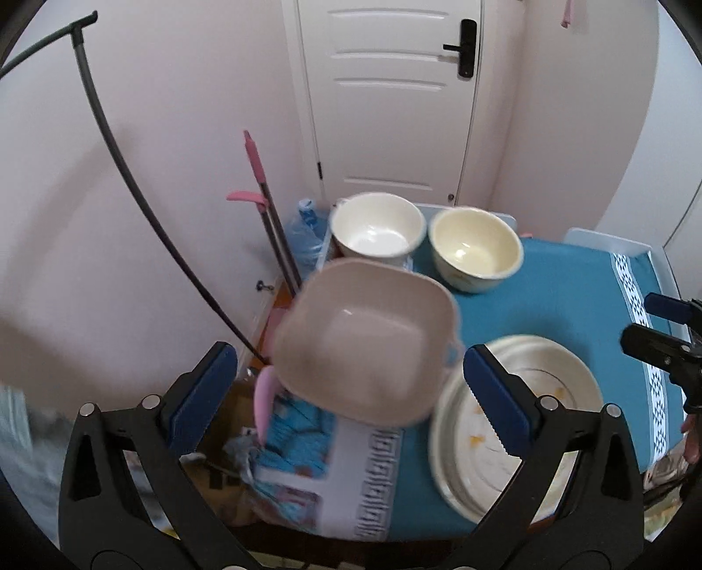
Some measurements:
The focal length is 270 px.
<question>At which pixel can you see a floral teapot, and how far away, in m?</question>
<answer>No floral teapot visible</answer>
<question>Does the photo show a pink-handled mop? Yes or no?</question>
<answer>Yes</answer>
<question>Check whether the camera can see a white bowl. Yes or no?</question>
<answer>Yes</answer>
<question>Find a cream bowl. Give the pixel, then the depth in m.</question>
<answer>476,248, 0.342 metres</answer>
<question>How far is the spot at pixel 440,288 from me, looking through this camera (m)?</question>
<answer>0.253</answer>
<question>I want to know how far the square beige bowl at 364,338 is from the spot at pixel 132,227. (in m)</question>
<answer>0.553</answer>
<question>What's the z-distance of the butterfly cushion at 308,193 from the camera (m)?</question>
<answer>Not found</answer>
